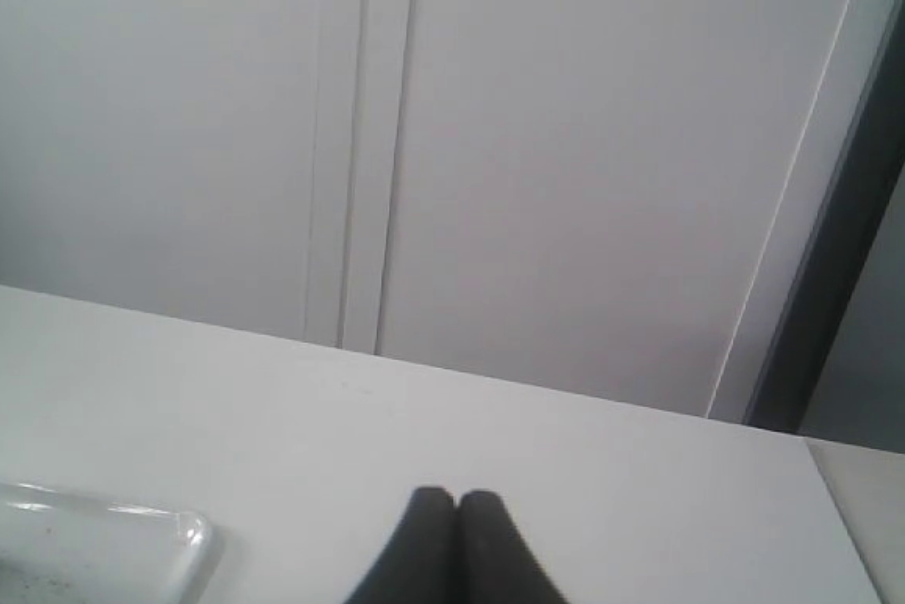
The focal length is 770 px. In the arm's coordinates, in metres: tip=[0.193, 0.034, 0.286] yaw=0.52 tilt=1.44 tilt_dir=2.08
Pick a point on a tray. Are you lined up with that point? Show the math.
Tray: at (147, 581)
Going straight down, the gripper lands: below the picture
Offset right in the picture ≈ -0.168 m
Offset up in the picture ≈ 0.272 m
Picture right, in the arm's axes = (cos(yaw), sin(yaw)) = (cos(0.52), sin(0.52)) = (0.868, 0.497)
Picture up, in the arm's axes = (-sin(yaw), cos(yaw)) = (-0.497, 0.868)
Move = offset right × picture right + offset up × picture up = -0.168 × (0.868, 0.497) + 0.272 × (-0.497, 0.868) = (-0.281, 0.153) m
Goal = tip + move = (0.193, 0.034) + (-0.281, 0.153) = (-0.088, 0.187) m
Distance to move = √((-0.281)² + 0.153²) = 0.320 m
Lined up (within 0.02 m)? 0.320 ≥ 0.02, so no
